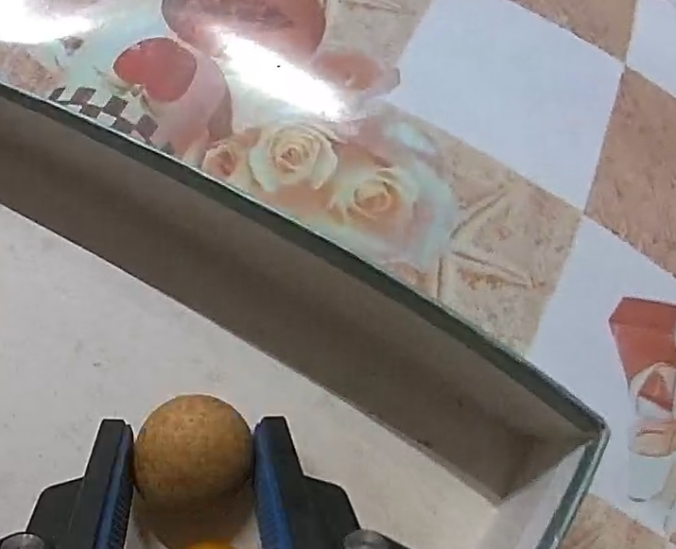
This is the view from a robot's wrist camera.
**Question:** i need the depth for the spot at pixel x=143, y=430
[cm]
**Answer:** Maybe 10.8 cm.

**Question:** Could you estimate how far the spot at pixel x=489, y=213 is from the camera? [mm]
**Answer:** Its depth is about 149 mm.

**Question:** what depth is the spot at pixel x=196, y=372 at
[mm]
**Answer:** The spot at pixel x=196, y=372 sits about 130 mm away.

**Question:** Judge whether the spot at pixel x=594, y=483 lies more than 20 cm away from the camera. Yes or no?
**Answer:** No

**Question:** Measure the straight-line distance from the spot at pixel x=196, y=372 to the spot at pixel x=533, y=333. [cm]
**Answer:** 8.3 cm

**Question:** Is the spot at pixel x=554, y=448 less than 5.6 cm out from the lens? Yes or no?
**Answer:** No

